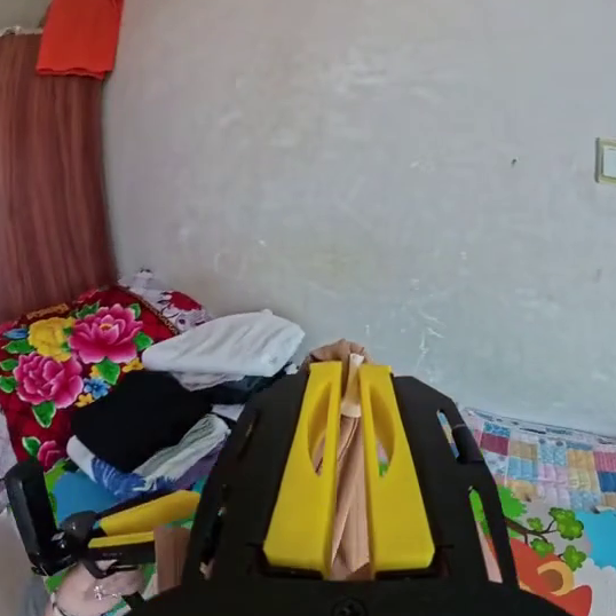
[request] Any idea how far point (164, 110) is from the flowered blanket @ (65, 355), in centimetres? Answer in a sentence.
[reply] They're about 108.5 centimeters apart.
[request] Please verify whether the lens is less than 50 centimeters from the pale wall @ (437, 150).
[reply] no
[request] From this vantage point, how far off is point (219, 254), in centimetres? Answer in a sentence.
[reply] The depth is 128.3 centimeters.
[request] Is point (164, 110) more remote from the camera than the patchwork quilt @ (575, 471)?
[reply] yes
[request] Of the flowered blanket @ (65, 355) and point (458, 236), which one is farther from the camera? Tell me briefly.
[reply] the flowered blanket @ (65, 355)
[request] How far is it from point (238, 265) over to the patchwork quilt @ (575, 471), in centimetres? Answer in a sentence.
[reply] They're about 128.8 centimeters apart.
[request] What's the distance to point (238, 265) from the camera position, in centimetres? Answer in a sentence.
[reply] I'd estimate 124.1 centimeters.
